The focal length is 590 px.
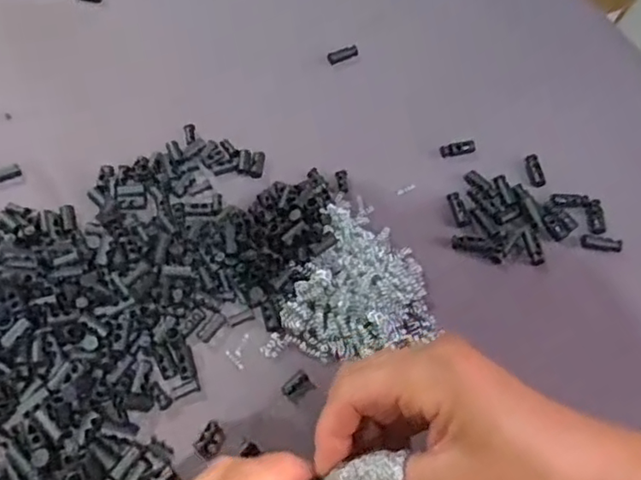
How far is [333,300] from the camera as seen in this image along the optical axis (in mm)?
359

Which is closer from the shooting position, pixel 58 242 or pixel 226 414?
pixel 226 414

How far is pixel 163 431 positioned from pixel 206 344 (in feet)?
0.18

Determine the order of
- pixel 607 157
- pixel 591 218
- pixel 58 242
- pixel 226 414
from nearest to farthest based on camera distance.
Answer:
pixel 226 414 → pixel 58 242 → pixel 591 218 → pixel 607 157

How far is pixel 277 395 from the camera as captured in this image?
34.2 cm

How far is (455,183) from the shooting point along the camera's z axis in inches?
16.87

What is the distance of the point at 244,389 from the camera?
1.129 feet

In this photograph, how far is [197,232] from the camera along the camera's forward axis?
1.246ft

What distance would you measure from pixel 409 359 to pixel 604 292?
0.674ft

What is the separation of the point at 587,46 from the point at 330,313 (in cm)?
50.5

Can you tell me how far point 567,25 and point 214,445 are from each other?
2.019 ft

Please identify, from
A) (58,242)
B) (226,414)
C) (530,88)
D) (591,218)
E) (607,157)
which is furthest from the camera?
(530,88)

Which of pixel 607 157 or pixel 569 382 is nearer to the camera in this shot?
pixel 569 382

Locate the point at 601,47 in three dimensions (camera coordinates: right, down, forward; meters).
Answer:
(0.308, -0.212, 0.651)

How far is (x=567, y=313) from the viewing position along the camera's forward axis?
15.56 inches

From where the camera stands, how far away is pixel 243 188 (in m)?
0.41

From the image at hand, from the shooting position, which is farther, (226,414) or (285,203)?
(285,203)

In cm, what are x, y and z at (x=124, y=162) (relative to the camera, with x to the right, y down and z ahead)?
(-13.9, -5.5, 42.2)

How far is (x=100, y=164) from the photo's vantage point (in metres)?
0.42

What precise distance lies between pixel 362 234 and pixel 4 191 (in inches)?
9.80

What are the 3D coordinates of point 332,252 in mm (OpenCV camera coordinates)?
(7, 8, 374)

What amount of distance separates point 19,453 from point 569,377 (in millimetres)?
339

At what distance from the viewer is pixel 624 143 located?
25.82 inches
